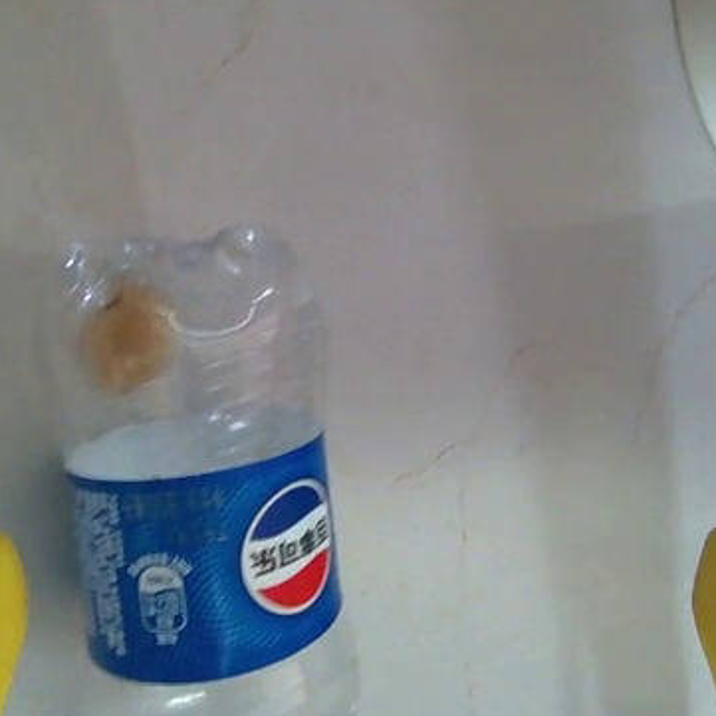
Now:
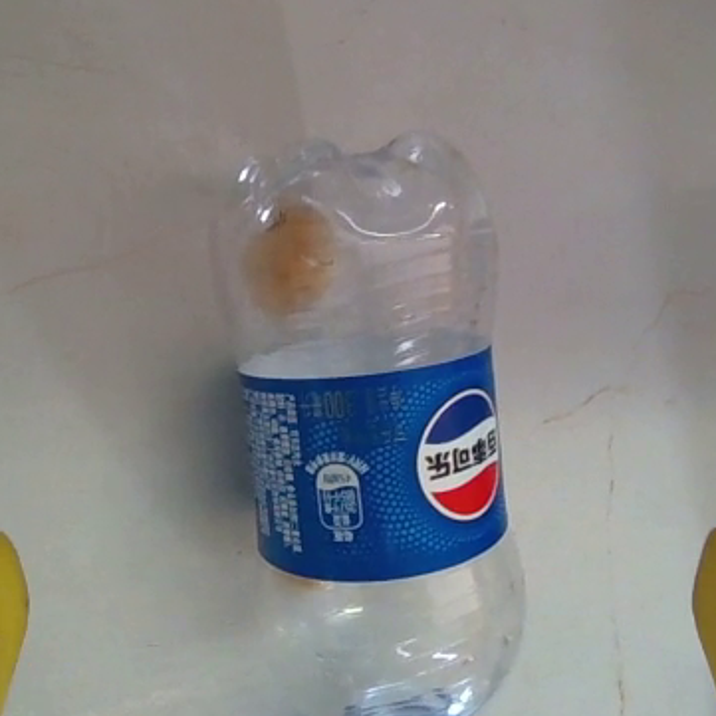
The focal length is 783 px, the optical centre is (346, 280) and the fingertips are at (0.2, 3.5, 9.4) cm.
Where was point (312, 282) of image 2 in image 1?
[137, 377]
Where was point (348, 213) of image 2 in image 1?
[173, 306]
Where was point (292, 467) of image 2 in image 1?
[115, 568]
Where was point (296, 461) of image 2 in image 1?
[119, 562]
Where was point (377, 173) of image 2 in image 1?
[205, 264]
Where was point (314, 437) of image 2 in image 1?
[137, 538]
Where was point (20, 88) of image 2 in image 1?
out of view
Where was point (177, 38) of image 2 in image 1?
[5, 114]
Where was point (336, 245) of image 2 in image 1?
[161, 339]
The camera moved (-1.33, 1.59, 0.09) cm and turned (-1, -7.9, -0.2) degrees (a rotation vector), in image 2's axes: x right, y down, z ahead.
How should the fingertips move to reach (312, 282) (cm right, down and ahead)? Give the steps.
In image 1: (137, 377)
Lens distortion: small
Corrected for the turn = (137, 377) rotated by (1, 7.9, 0.2) degrees = (249, 360)
Disparity in y = 360 - 282 = 78 px
Pixels from centre = 360 - 280 = 80 px
Depth = (focal length · move down - pixels from centre · move ahead) / disparity = (783 · 1.59 - 80 · 0.09) / 78 = (1244.97 - 7.2) / 78 = 1237.77 / 78 = 15.9 cm
Right of the camera = (x - centre x) · depth / focal length = (312 - 346) · 15.9 / 783 = -0.7 cm
Down from the camera = (y - centre y) · depth / focal length = (282 - 280) · 15.9 / 783 = 0.0 cm
Offset = (right, down, depth) - fingertips = (-0.7, 0.0, 15.9) - (0.2, 3.5, 9.4) = (-0.9, -3.5, 6.5) cm
If I closed now, would that point be between the fingertips? no
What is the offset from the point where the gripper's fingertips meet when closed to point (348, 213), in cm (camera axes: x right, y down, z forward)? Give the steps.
In image 1: (173, 306)
Lens distortion: small
Corrected for the turn = (173, 306) rotated by (1, 7.9, 0.2) degrees = (284, 292)
Disparity in y = 292 - 213 = 79 px
Pixels from centre = 292 - 280 = 12 px
Depth = (focal length · move down - pixels from centre · move ahead) / disparity = (783 · 1.59 - 12 · 0.09) / 79 = (1244.97 - 1.08) / 79 = 1243.89 / 79 = 15.7 cm
Right of the camera = (x - centre x) · depth / focal length = (348 - 346) · 15.7 / 783 = 0.0 cm
Down from the camera = (y - centre y) · depth / focal length = (213 - 280) · 15.7 / 783 = -1.3 cm
Offset = (right, down, depth) - fingertips = (0.0, -1.3, 15.7) - (0.2, 3.5, 9.4) = (-0.2, -4.8, 6.3) cm
If I closed now, would that point be between the fingertips? no
